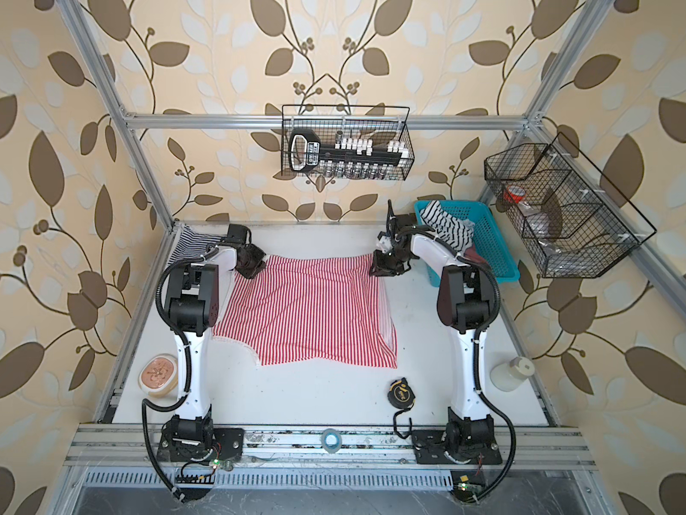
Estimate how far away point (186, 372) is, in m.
0.63
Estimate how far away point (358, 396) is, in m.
0.83
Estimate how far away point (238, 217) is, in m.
1.25
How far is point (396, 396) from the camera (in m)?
0.80
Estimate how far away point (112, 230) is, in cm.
91.1
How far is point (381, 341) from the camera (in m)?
0.92
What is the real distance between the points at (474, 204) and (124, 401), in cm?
128.8
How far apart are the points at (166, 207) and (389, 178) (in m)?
0.82
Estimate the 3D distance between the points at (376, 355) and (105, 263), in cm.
79.4
